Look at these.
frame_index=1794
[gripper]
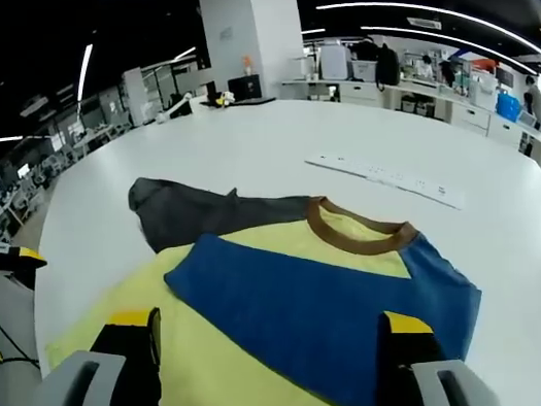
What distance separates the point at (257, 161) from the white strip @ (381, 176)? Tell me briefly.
Looks like 0.242 m.
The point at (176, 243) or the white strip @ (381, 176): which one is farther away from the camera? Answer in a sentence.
The white strip @ (381, 176) lies farther out.
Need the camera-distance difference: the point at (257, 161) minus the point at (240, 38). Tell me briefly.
-1.810 m.
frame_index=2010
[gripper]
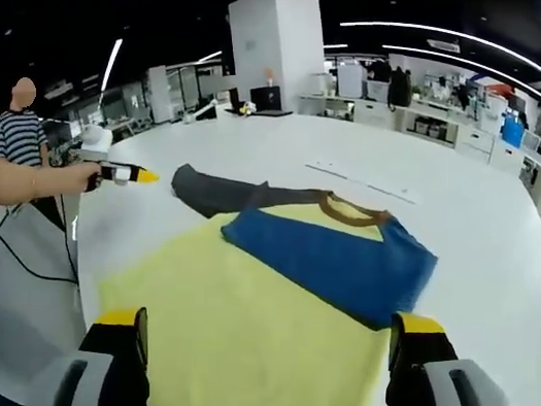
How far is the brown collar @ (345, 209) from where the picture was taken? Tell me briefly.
About 0.363 m.
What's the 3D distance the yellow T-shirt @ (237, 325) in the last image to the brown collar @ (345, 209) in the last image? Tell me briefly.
Straight line: 0.257 m.
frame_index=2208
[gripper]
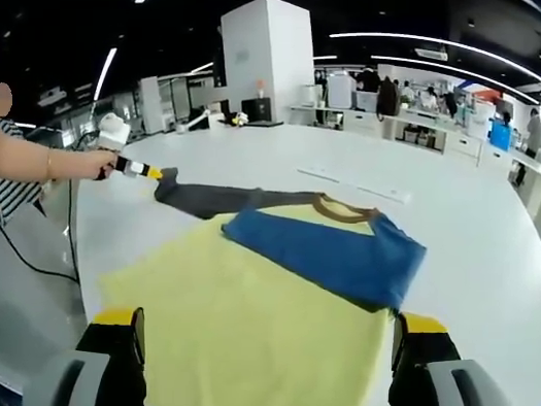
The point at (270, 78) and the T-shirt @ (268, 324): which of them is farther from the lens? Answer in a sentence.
The point at (270, 78) is further away.
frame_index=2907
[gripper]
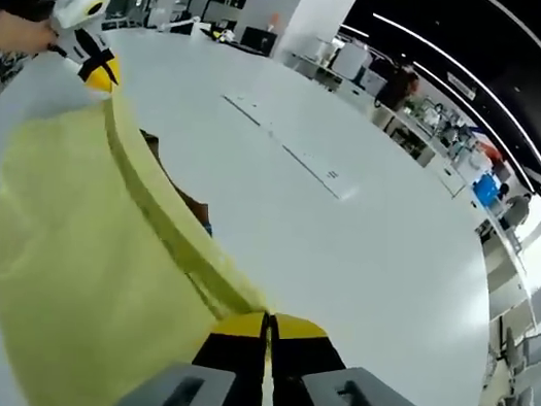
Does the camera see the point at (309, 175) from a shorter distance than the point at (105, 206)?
No
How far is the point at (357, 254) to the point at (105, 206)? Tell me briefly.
Best guess: 0.250 m.
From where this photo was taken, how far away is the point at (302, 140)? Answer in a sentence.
That's 0.358 m.
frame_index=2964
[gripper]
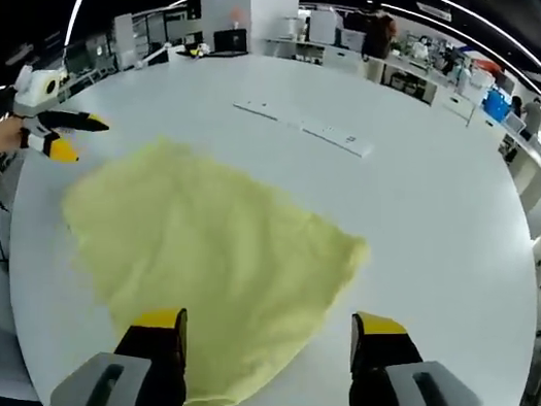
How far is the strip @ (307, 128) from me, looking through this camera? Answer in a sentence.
I'd estimate 0.372 m.
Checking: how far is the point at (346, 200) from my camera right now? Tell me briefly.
About 0.252 m.
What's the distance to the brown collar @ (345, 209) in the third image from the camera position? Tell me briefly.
Maybe 0.389 m.
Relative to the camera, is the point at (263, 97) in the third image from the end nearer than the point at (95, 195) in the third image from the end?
No
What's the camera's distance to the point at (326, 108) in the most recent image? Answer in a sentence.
I'd estimate 0.445 m.
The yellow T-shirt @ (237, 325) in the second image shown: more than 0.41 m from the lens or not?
No
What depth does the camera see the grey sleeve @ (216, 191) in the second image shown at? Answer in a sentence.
The camera is 0.463 m from the grey sleeve @ (216, 191) in the second image shown.
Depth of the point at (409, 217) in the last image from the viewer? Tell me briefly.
Depth: 0.235 m.
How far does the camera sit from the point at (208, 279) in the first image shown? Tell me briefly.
0.204 m from the camera.
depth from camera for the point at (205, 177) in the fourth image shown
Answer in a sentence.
That's 0.215 m.
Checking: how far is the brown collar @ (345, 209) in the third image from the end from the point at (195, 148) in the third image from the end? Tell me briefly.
~0.777 m
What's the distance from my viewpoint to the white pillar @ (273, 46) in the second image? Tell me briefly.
Estimated at 2.398 m.
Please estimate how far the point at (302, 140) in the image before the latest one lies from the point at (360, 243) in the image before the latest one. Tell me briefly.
Estimated: 0.201 m.
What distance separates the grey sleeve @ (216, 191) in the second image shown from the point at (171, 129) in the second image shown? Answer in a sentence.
It's about 1.156 m.
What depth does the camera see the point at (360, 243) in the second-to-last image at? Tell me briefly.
Approximately 0.237 m.
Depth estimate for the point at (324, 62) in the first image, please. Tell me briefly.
About 1.950 m.
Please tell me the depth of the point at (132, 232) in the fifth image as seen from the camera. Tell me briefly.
Estimated at 0.208 m.
